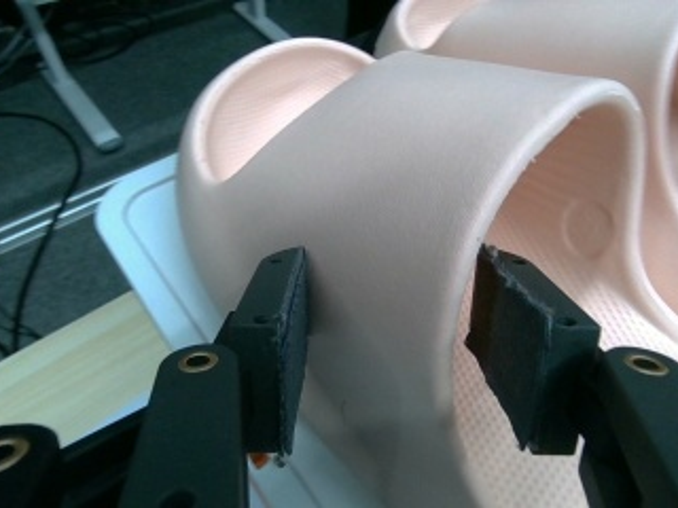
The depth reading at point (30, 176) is 129.3 centimetres.
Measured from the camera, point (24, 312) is 106.7 centimetres away.
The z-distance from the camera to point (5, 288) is 109.7 centimetres.
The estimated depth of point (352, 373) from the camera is 8.9 centimetres.
